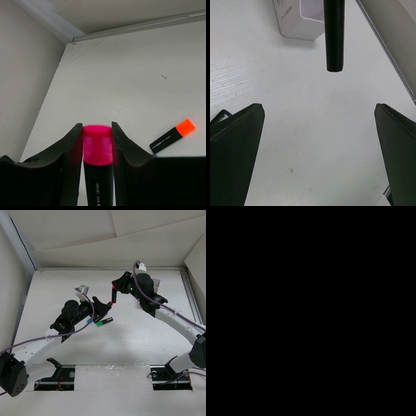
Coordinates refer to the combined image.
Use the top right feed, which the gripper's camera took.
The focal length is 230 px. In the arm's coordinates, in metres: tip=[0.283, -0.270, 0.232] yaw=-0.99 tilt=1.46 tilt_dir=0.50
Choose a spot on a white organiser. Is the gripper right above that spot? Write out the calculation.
White organiser: pixel (292, 6)
Spot straight below the gripper: (219, 165)
Error right in the image ~ 0.048 m
Error up in the image ~ 0.277 m
Image right, in the arm's axes = (cos(yaw), sin(yaw)) = (cos(-0.99), sin(-0.99)) = (0.549, -0.836)
Image up, in the arm's axes = (-sin(yaw), cos(yaw)) = (0.836, 0.549)
Move = error right * image right + error up * image up = 0.048 * (0.549, -0.836) + 0.277 * (0.836, 0.549) = (0.258, 0.112) m
Goal = tip + move = (0.283, -0.270) + (0.258, 0.112) = (0.541, -0.158) m
Length of the move = sqrt(0.258**2 + 0.112**2) = 0.281 m
Lined up (within 0.02 m)? 0.281 >= 0.02, so no
